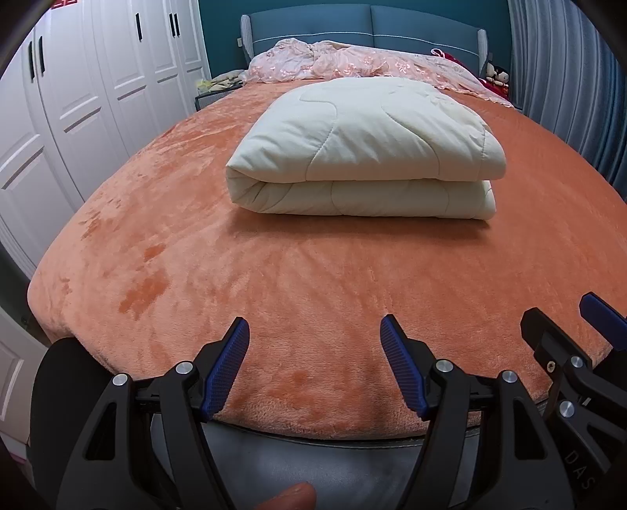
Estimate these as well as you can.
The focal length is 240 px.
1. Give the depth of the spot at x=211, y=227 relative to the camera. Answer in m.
roughly 0.233 m
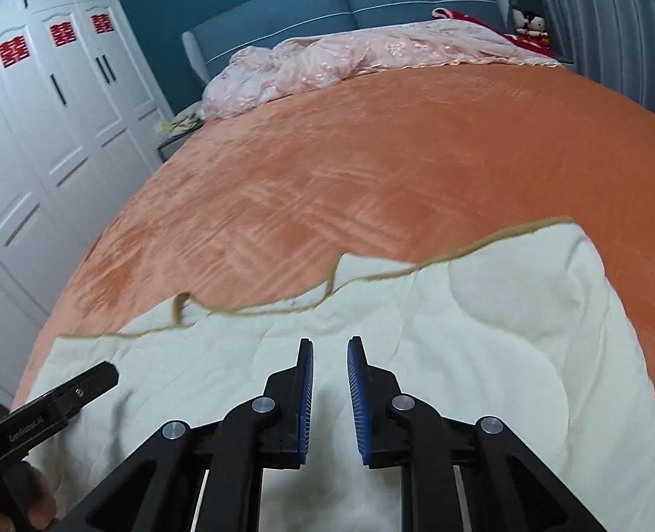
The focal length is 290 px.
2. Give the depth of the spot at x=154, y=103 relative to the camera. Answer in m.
roughly 1.562 m
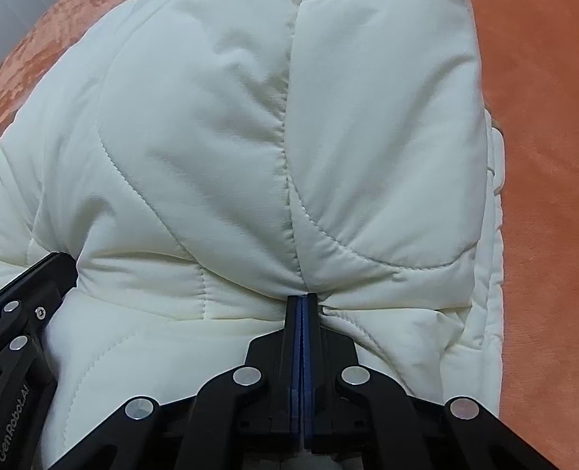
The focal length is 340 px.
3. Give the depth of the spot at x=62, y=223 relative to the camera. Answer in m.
roughly 0.129 m
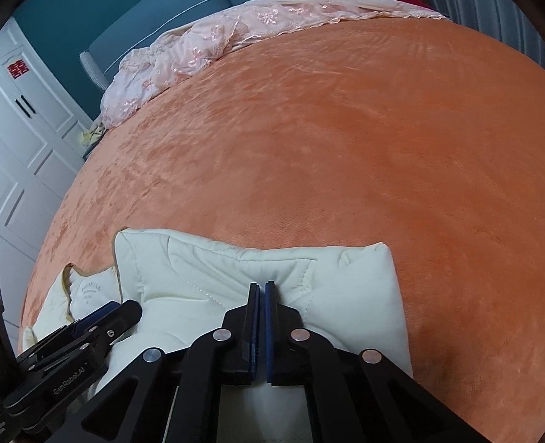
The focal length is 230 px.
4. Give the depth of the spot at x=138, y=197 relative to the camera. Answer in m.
roughly 0.246 m
